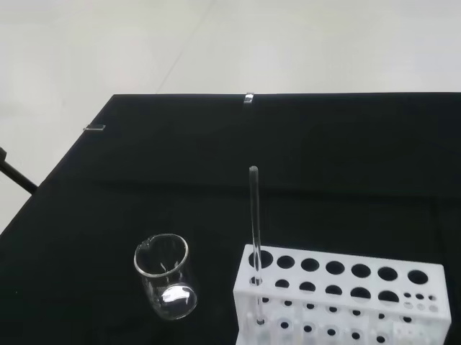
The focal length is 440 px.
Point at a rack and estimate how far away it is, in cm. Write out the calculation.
Position in the image: (346, 295)
Endpoints: (233, 294), (446, 294)
Size in the image = 446 - 233 = 213 px
Physical size ≈ 22.8 cm
Distance from the camera = focal length · physical size / size in the image = 440 · 22.8 / 213 = 47.1 cm
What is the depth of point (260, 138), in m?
0.880
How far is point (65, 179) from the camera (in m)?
0.845
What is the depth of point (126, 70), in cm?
114.7
